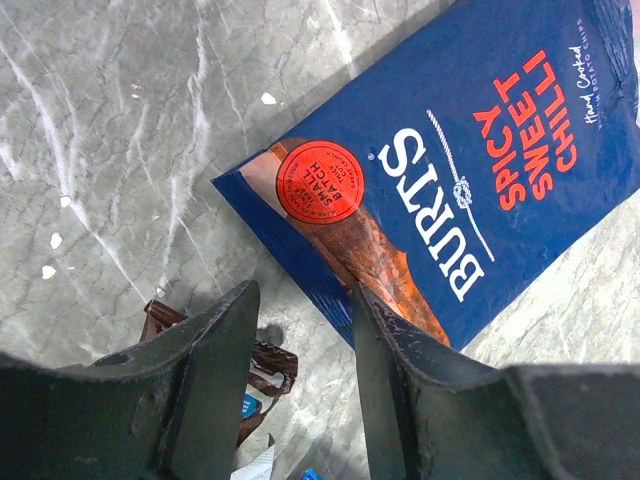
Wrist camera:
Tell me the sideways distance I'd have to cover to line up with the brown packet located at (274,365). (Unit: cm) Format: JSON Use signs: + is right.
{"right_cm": -1.8}

